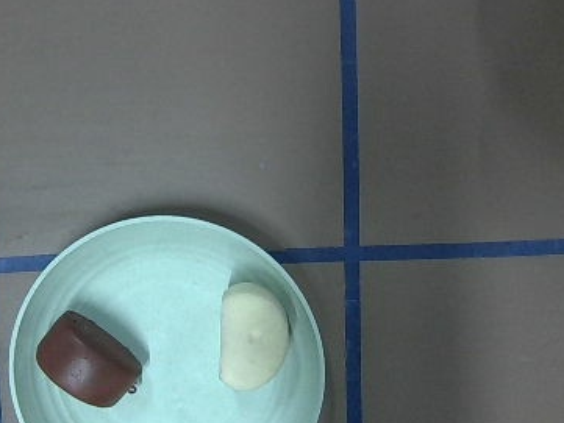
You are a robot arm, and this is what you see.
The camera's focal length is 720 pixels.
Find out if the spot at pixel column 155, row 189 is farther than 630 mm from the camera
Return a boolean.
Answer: false
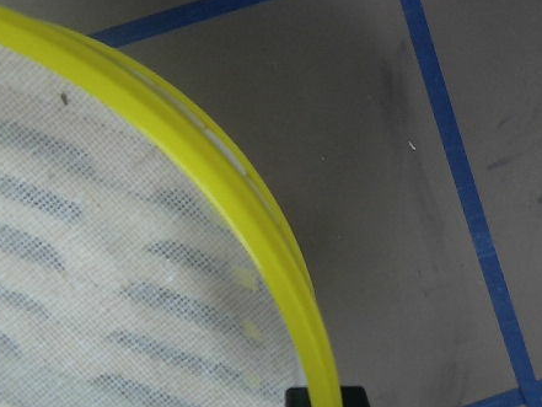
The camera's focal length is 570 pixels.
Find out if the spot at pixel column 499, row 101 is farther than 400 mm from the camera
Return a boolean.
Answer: false
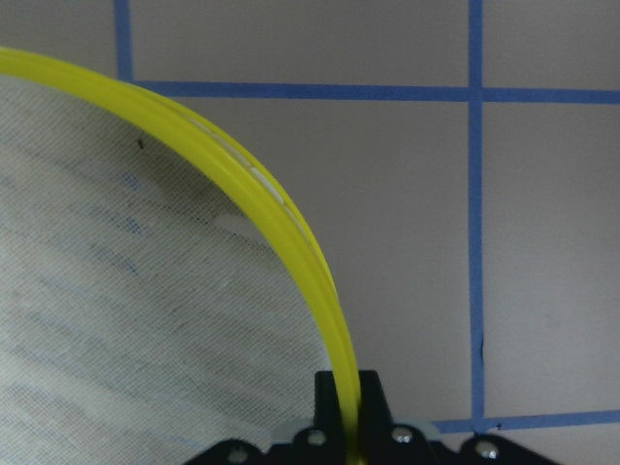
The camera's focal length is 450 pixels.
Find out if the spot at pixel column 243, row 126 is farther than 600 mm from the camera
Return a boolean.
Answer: false
